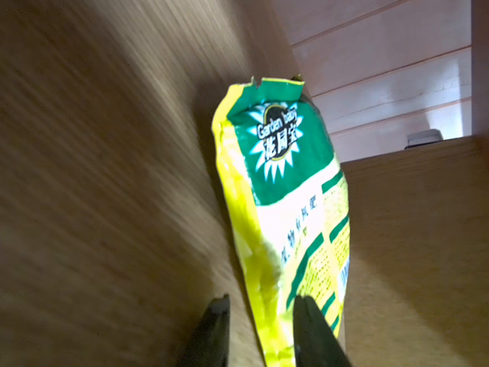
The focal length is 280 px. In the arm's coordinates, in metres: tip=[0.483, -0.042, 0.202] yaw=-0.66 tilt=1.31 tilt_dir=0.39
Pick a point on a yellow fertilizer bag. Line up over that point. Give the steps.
Yellow fertilizer bag: pixel (283, 182)
Where the gripper would land: (221, 306)
Error right in the picture ≈ 0.005 m
Error up in the picture ≈ 0.041 m
Picture right, in the arm's axes = (cos(yaw), sin(yaw)) = (cos(-0.66), sin(-0.66)) = (0.790, -0.613)
Picture up, in the arm's axes = (-sin(yaw), cos(yaw)) = (0.613, 0.790)
Move = error right * picture right + error up * picture up = 0.005 * (0.790, -0.613) + 0.041 * (0.613, 0.790) = (0.029, 0.029) m
New position = tip + move = (0.483, -0.042) + (0.029, 0.029) = (0.512, -0.013) m
Distance to move = sqrt(0.029^2 + 0.029^2) = 0.041 m
Lined up already (within 0.02 m)? 0.041 >= 0.02, so no
